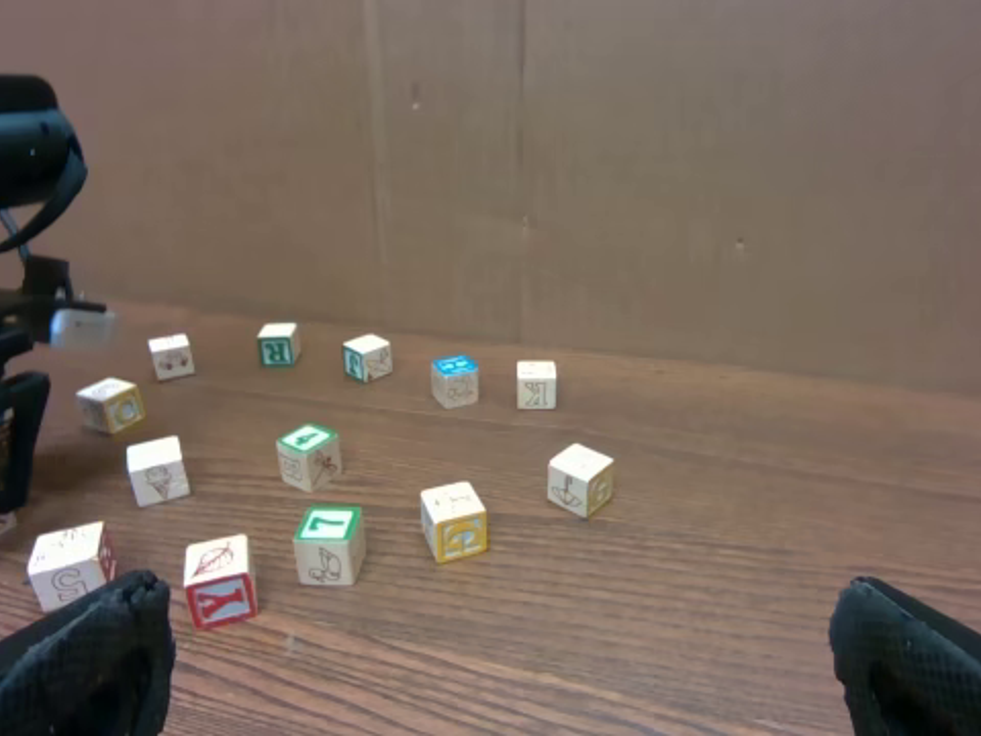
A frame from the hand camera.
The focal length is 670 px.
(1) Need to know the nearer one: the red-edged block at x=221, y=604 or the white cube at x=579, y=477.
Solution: red-edged block
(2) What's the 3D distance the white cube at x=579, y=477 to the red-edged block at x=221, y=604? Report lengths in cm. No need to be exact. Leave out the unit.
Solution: 20
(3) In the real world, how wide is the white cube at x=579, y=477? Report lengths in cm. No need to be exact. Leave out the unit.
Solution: 4
